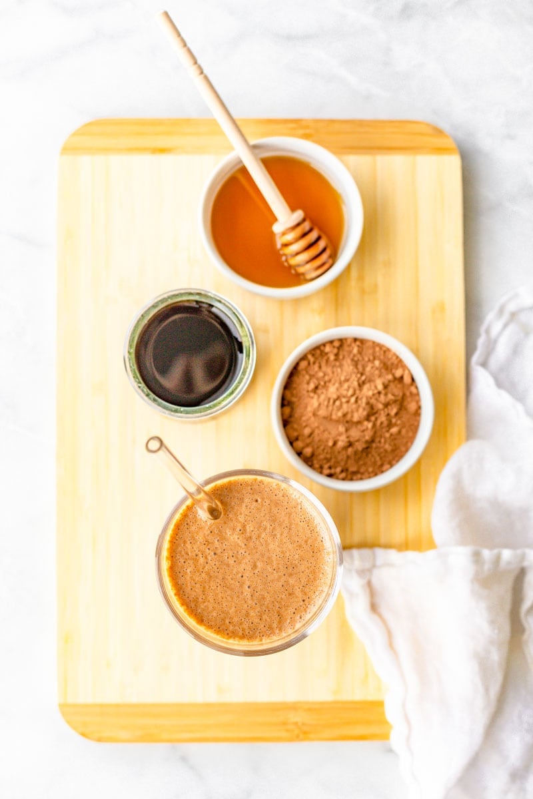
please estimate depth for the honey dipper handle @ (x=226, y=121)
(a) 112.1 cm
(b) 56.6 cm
b

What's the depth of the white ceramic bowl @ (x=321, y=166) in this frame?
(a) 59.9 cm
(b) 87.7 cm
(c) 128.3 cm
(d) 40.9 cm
a

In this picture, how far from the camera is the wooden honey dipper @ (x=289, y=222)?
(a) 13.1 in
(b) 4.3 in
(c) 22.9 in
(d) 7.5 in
c

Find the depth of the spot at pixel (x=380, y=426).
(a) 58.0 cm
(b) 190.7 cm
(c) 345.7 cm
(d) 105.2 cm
a

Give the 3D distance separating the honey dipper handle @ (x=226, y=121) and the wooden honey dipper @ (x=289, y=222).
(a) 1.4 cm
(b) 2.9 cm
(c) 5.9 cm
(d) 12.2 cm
c

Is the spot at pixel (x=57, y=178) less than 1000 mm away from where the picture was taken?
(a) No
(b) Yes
b

